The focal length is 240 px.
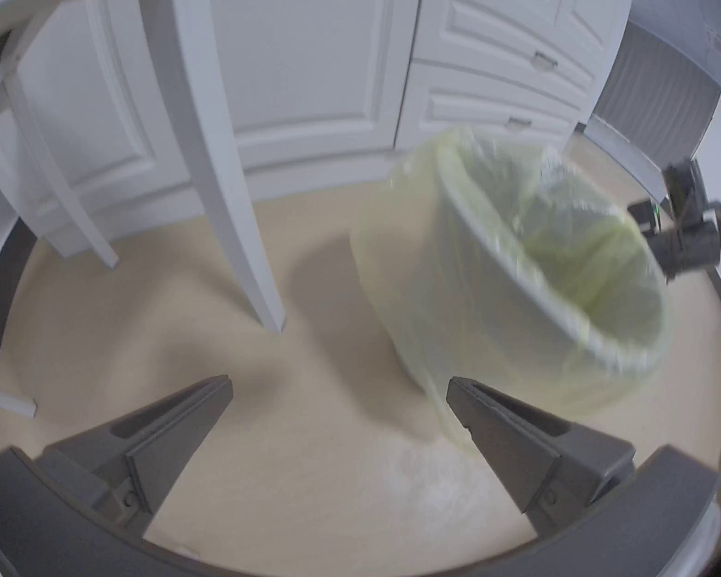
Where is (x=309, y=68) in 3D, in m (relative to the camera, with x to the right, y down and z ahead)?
(-0.072, -0.329, 0.265)

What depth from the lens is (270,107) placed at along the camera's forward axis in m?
0.296

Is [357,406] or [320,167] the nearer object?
[357,406]

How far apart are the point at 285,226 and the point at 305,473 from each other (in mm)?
384

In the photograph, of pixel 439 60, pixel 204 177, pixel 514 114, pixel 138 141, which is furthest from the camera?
pixel 514 114

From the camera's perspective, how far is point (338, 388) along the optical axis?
0.288 meters

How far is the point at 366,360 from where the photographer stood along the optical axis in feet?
1.022

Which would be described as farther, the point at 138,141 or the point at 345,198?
the point at 345,198

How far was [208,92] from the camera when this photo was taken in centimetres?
7.9

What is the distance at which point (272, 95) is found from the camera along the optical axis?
28.0 cm

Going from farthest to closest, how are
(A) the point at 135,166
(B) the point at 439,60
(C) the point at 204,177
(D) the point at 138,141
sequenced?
(B) the point at 439,60 → (A) the point at 135,166 → (D) the point at 138,141 → (C) the point at 204,177

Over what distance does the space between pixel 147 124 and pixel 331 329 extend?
1.371 feet

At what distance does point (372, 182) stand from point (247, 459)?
55.6cm

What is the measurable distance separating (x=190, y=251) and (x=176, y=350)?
185mm

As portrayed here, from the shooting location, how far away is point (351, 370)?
0.991ft

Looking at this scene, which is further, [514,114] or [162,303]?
[514,114]

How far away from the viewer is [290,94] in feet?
0.955

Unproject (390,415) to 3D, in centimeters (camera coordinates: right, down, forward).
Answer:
(3.8, 15.6, 27.8)

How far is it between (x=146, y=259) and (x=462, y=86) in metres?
0.716

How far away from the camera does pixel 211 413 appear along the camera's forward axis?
0.075 m

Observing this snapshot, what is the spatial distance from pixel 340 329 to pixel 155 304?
30.0 cm

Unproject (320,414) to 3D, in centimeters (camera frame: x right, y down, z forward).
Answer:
(-4.5, 15.2, 26.9)

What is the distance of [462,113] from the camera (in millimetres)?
430
